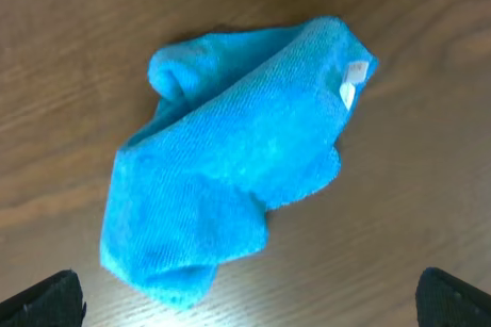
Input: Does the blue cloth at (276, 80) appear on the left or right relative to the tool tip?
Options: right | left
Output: right
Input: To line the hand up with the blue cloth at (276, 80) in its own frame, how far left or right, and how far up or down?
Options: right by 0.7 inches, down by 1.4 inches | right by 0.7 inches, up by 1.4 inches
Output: right by 0.7 inches, up by 1.4 inches
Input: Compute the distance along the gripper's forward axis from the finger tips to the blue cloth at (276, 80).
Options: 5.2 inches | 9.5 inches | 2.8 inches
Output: 5.2 inches
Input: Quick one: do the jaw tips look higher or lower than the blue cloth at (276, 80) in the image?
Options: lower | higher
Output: lower
